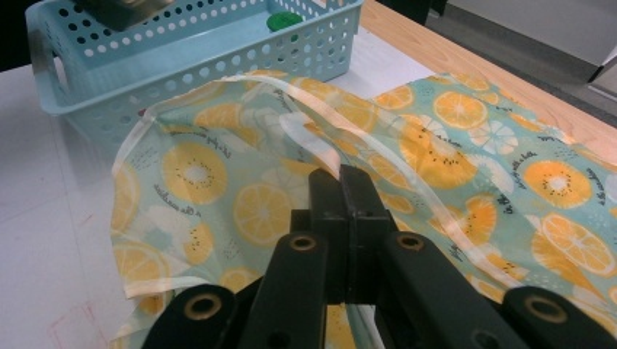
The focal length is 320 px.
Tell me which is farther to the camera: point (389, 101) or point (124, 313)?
point (389, 101)

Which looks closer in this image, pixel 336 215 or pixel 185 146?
pixel 336 215

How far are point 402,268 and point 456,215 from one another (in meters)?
0.20

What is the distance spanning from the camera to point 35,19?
0.30 m

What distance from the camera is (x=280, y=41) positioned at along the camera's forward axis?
0.934 ft

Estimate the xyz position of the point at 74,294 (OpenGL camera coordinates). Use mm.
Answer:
(-168, -87, -227)

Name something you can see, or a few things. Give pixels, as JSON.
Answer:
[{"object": "clear handle", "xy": [310, 141]}]

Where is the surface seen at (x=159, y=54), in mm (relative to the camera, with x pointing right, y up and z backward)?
(-192, 155, -406)

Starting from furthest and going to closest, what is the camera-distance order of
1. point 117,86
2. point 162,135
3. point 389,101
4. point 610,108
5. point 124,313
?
point 610,108 → point 117,86 → point 389,101 → point 124,313 → point 162,135

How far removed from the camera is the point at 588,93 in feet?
4.07

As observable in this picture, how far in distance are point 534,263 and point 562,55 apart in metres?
1.52

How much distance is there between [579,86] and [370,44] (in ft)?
4.40

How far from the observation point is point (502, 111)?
0.32 meters

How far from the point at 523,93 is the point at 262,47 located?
0.30 metres

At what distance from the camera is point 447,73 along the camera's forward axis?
1.199 ft

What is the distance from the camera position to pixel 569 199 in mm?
250

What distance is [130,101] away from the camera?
0.24 meters

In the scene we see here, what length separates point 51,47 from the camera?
29.8 cm
